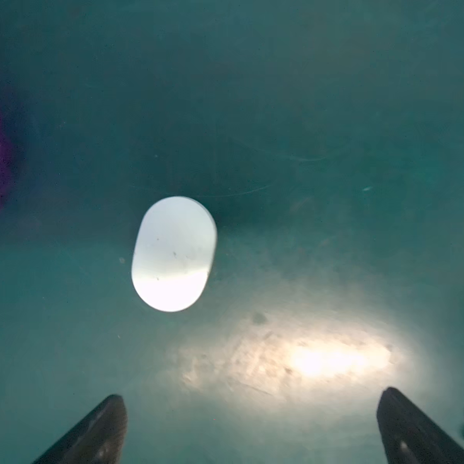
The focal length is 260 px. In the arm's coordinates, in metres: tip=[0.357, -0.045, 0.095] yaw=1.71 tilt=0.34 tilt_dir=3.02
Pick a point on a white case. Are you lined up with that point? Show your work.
White case: at (173, 254)
Going straight down, the gripper lands at: (236, 313)
Offset right in the picture ~ -0.036 m
Offset up in the picture ~ 0.041 m
Picture right, in the arm's axes = (cos(yaw), sin(yaw)) = (cos(1.71), sin(1.71)) = (-0.139, 0.990)
Picture up, in the arm's axes = (-sin(yaw), cos(yaw)) = (-0.990, -0.139)
Move = offset right * picture right + offset up * picture up = -0.036 * (-0.139, 0.990) + 0.041 * (-0.990, -0.139) = (-0.036, -0.041) m
Goal = tip + move = (0.357, -0.045) + (-0.036, -0.041) = (0.321, -0.086) m
Distance to move = sqrt((-0.036)**2 + (-0.041)**2) = 0.055 m
Lined up (within 0.02 m)? 0.055 >= 0.02, so no
